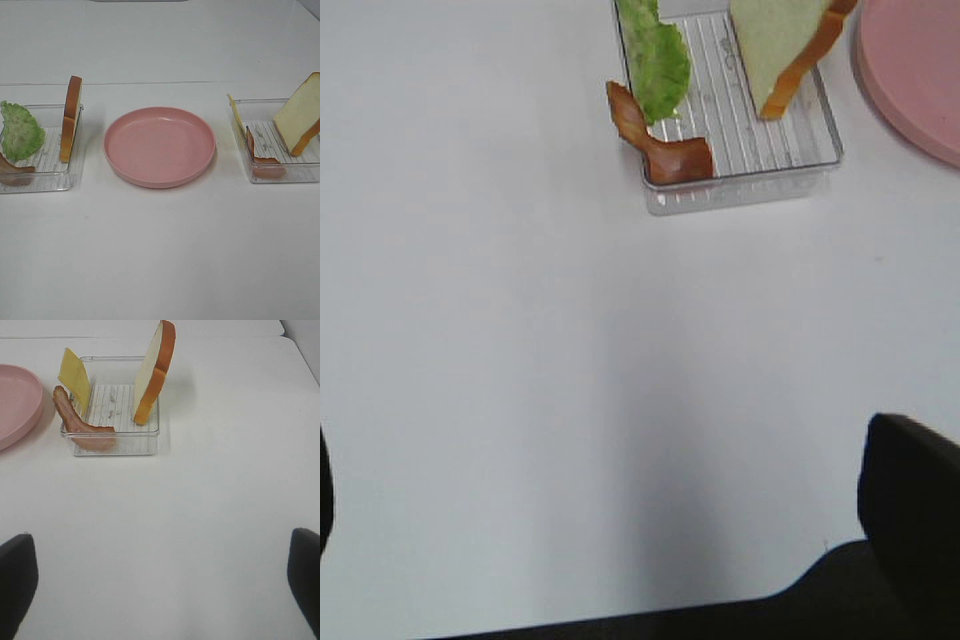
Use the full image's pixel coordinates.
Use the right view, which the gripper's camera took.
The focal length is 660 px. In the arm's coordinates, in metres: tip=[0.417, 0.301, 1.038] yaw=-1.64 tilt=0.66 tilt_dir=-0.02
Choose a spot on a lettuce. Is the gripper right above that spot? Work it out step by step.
Lettuce: at (654, 60)
Where the gripper would land: (599, 485)
Error right in the image ≈ 0.037 m
Error up in the image ≈ 0.303 m
Image right, in the arm's axes = (cos(yaw), sin(yaw)) = (cos(-1.64), sin(-1.64)) = (-0.069, -0.998)
Image up, in the arm's axes = (-sin(yaw), cos(yaw)) = (0.998, -0.069)
Move = error right × image right + error up × image up = 0.037 × (-0.069, -0.998) + 0.303 × (0.998, -0.069) = (0.300, -0.058) m
New position = tip + move = (0.417, 0.301) + (0.300, -0.058) = (0.717, 0.243) m
Length of the move = √(0.300² + (-0.058)²) = 0.306 m
Lined up (within 0.02 m)? 0.306 ≥ 0.02, so no
